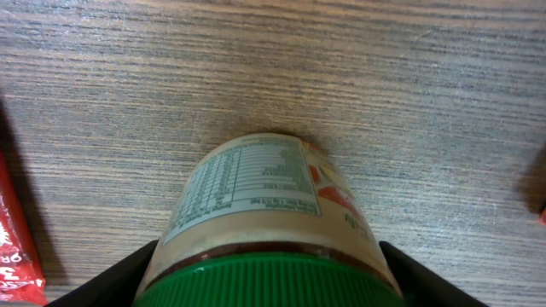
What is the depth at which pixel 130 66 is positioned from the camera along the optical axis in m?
0.095

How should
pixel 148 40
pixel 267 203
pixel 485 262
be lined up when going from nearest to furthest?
pixel 267 203 < pixel 148 40 < pixel 485 262

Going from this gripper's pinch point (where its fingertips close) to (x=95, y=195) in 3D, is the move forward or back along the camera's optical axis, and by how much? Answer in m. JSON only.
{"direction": "forward", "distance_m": 0.023}

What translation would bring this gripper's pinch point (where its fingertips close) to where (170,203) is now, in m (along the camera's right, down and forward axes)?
(-0.044, -0.013, 0.026)

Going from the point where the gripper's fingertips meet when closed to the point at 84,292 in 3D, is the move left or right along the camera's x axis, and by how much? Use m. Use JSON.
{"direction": "left", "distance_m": 0.040}

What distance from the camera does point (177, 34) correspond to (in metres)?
0.091

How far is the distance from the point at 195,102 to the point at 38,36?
0.178ft

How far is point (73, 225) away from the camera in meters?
0.125

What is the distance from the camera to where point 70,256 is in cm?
13.4

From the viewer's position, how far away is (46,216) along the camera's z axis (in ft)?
0.402

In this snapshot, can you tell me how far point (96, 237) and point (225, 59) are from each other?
10.3cm

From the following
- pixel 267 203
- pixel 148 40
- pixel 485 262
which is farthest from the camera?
pixel 485 262

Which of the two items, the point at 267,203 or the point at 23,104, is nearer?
the point at 267,203

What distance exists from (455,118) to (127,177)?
133 millimetres

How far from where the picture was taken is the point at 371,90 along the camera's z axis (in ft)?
0.329

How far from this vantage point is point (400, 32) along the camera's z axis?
0.301 ft

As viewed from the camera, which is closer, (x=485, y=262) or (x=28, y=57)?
(x=28, y=57)

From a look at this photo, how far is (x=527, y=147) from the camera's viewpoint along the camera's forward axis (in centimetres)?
11.2

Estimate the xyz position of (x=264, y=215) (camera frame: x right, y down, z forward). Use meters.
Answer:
(-0.001, 0.015, 0.066)

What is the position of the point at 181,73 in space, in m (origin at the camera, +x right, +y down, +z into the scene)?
(-0.031, -0.028, 0.096)

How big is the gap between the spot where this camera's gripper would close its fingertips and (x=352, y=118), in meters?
0.058

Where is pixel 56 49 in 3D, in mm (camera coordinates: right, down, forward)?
(-72, -35, 92)

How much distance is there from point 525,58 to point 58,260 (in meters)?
0.215

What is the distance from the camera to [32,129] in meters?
0.104

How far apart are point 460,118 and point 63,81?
0.483 feet

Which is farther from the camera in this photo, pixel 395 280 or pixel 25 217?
pixel 25 217

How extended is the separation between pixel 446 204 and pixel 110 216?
0.151 metres
